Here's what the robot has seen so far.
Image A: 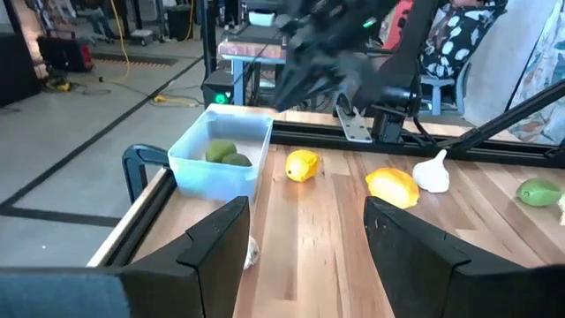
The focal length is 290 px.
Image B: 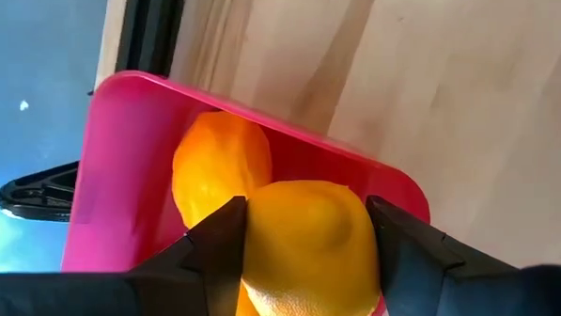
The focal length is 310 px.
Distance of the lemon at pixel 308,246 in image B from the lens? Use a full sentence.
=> The z-distance from the camera to the lemon at pixel 308,246 in image B is 0.3ft.
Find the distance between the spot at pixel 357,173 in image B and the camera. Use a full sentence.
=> From the look of it, the spot at pixel 357,173 in image B is 0.5ft from the camera.
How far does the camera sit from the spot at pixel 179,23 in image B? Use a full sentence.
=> The image puts the spot at pixel 179,23 in image B at a depth of 0.5ft.
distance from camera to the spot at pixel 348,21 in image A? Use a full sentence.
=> The distance from the camera to the spot at pixel 348,21 in image A is 1.0ft.
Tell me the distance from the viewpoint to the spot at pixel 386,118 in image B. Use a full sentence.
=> From the lens, the spot at pixel 386,118 in image B is about 0.5ft away.
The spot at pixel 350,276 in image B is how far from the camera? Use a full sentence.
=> The spot at pixel 350,276 in image B lies at roughly 0.3ft from the camera.
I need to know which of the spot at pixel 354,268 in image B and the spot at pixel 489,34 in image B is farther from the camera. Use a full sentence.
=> Of the spot at pixel 354,268 in image B and the spot at pixel 489,34 in image B, the one with the larger depth is the spot at pixel 489,34 in image B.
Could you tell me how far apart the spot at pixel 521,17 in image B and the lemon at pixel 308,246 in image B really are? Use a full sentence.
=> In the real scene, the spot at pixel 521,17 in image B and the lemon at pixel 308,246 in image B are separated by 0.5ft, point to point.
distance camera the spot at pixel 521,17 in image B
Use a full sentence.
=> Seen from the camera, the spot at pixel 521,17 in image B lies at a depth of 0.4ft.
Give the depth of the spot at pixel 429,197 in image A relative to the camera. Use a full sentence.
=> The z-distance from the camera to the spot at pixel 429,197 in image A is 1.5ft.
